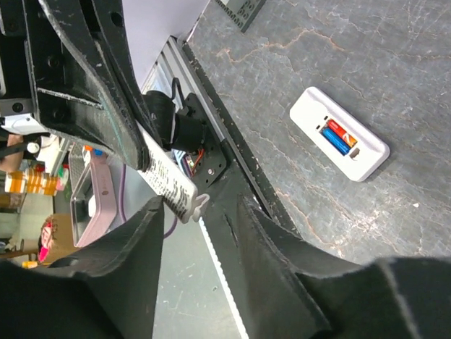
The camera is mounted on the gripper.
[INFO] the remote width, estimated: 5 cm
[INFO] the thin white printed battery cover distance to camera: 14 cm
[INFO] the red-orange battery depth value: 34 cm
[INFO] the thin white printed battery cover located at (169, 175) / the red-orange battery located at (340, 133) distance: 27 cm
